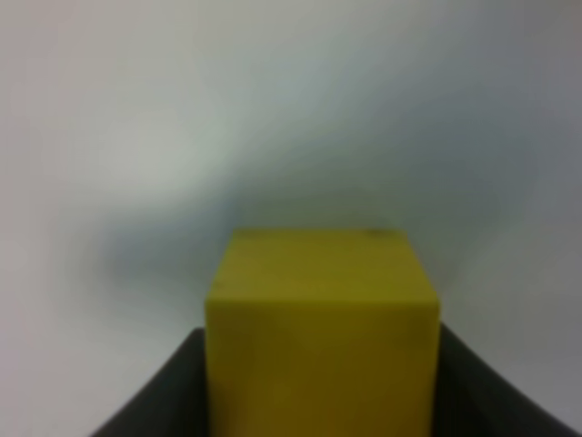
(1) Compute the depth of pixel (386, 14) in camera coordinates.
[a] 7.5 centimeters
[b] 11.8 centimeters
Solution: [b] 11.8 centimeters
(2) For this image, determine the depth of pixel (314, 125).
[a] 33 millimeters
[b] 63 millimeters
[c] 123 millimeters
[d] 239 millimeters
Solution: [c] 123 millimeters
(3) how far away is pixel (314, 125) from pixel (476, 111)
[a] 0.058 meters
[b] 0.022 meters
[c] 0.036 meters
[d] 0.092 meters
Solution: [c] 0.036 meters
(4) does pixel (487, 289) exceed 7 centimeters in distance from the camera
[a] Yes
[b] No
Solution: [a] Yes
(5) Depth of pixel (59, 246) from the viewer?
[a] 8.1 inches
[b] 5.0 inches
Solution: [b] 5.0 inches
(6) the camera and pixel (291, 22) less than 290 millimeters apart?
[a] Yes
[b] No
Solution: [a] Yes
